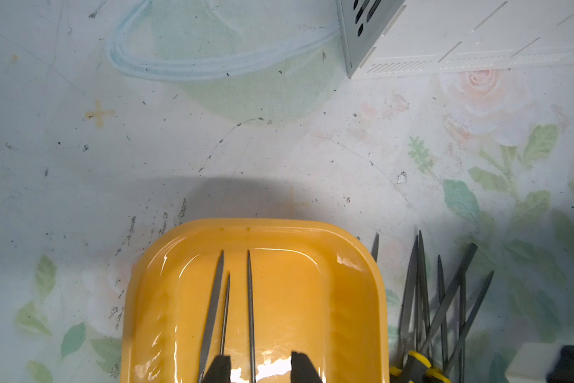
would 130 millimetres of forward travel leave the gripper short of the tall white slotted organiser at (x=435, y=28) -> yes
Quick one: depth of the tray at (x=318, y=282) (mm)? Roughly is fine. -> 224 millimetres
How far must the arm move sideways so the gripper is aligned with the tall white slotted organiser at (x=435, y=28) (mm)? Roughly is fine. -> right by 139 millimetres
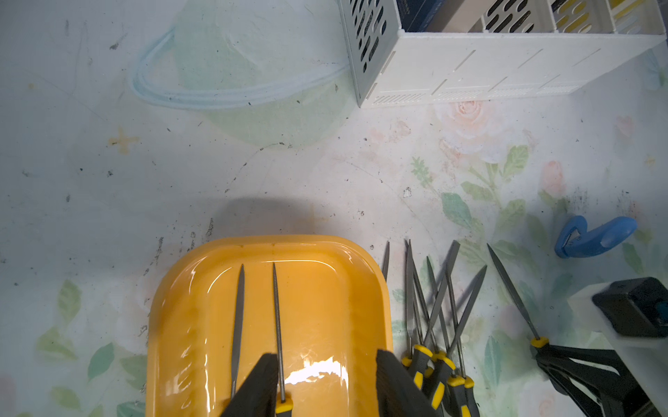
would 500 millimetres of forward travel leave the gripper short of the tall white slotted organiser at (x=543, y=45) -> no
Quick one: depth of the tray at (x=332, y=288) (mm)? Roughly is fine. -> 238 millimetres
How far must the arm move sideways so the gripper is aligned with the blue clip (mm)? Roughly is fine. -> right by 315 millimetres
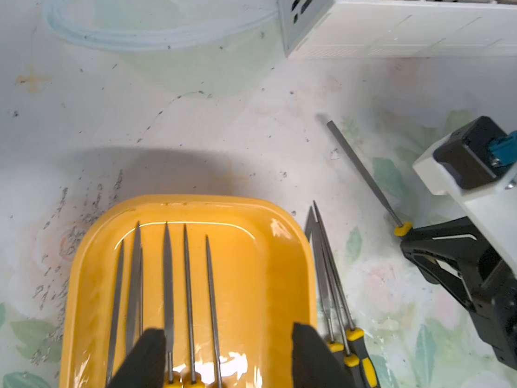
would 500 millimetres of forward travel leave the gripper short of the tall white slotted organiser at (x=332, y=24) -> no
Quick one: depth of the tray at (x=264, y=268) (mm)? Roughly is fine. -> 284 millimetres
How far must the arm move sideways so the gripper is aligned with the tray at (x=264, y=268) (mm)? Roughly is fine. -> right by 33 millimetres
